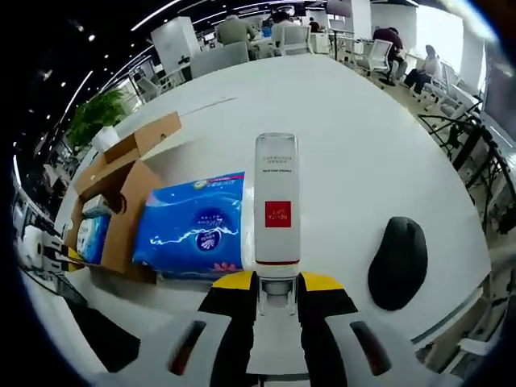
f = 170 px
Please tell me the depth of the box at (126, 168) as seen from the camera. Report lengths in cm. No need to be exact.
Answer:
19
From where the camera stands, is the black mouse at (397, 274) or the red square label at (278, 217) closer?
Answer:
red square label
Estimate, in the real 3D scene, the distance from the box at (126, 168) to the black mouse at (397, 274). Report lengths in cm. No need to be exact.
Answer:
37
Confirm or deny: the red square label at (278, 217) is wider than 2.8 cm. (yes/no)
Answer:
No
